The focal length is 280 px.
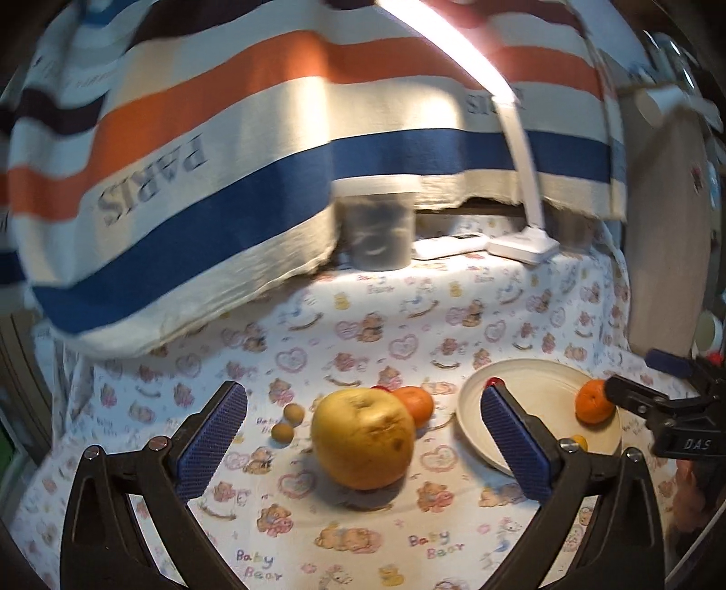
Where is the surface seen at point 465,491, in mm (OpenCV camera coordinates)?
(87, 158, 183)

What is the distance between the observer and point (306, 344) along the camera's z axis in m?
0.30

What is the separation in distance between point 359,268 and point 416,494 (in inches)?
9.63

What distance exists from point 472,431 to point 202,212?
0.33m

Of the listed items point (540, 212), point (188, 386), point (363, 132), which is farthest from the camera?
point (540, 212)

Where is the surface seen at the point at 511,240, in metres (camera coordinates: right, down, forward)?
(0.214, -0.090, 0.349)

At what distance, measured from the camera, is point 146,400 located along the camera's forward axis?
270 mm

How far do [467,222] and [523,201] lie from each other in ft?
0.33

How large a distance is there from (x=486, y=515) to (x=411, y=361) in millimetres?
205

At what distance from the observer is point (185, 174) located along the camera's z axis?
0.20 metres

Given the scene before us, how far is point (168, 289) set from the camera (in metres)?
0.22

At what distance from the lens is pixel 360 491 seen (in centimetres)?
19.7

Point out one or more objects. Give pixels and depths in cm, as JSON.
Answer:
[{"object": "cloth", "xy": [363, 318], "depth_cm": 30.4}, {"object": "pomelo", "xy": [363, 438], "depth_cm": 18.0}]

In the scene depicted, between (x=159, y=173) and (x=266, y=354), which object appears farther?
(x=266, y=354)

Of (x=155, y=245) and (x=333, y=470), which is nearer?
(x=333, y=470)

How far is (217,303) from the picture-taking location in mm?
234

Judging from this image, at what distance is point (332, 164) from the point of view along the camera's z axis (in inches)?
10.64

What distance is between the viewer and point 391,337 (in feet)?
1.05
